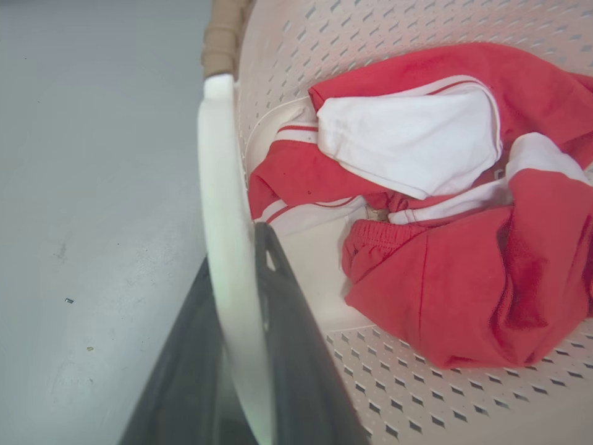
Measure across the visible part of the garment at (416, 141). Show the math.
Physical span: about 14.4 cm
Opposite edges: (330, 157), (498, 126)
Apparent span = sqrt((498 - 330)^2 + (157 - 126)^2) = 171 px
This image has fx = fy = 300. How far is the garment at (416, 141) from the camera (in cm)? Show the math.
Distance from the camera = focal length * physical span / apparent span = 300 * 14.4 / 171 = 25.3 cm
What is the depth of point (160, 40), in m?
0.45
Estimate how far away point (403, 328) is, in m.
0.25
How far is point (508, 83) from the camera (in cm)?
25.1
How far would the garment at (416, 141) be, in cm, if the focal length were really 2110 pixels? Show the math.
Distance from the camera = focal length * physical span / apparent span = 2110 * 14.4 / 171 = 177.7 cm
